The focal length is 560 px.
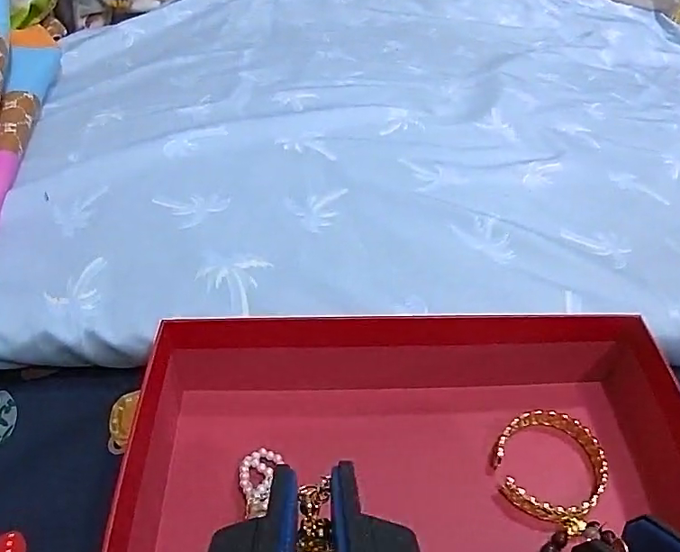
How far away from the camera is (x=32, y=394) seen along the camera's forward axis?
10.40 inches

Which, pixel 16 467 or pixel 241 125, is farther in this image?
pixel 241 125

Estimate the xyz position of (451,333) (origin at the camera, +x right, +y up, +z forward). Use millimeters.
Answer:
(52, -26, 254)

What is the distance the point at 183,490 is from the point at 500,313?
0.579ft

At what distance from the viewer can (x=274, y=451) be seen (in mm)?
244

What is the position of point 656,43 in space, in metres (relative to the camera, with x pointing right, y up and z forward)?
(0.554, 0.421, 0.800)

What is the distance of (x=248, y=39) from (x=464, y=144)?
365 mm

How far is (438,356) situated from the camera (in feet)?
0.854

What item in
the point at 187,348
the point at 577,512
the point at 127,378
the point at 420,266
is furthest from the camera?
the point at 420,266

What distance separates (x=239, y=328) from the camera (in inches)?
9.73

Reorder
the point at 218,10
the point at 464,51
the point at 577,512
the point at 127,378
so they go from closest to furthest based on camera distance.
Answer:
the point at 577,512
the point at 127,378
the point at 464,51
the point at 218,10

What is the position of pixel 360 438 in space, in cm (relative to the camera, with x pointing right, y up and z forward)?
(1.0, -7.5, 25.0)

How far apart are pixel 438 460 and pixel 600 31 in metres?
0.818

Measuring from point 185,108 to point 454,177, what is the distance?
0.804 ft

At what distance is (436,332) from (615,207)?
0.673 feet

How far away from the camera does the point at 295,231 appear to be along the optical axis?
1.060 ft

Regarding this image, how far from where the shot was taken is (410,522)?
21.7cm

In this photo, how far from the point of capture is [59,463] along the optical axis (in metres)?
0.234

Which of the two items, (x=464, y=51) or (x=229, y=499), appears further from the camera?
(x=464, y=51)

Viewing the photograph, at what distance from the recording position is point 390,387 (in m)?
0.271

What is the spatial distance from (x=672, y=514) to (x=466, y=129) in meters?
0.337

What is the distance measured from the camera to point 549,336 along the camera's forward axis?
10.13 inches
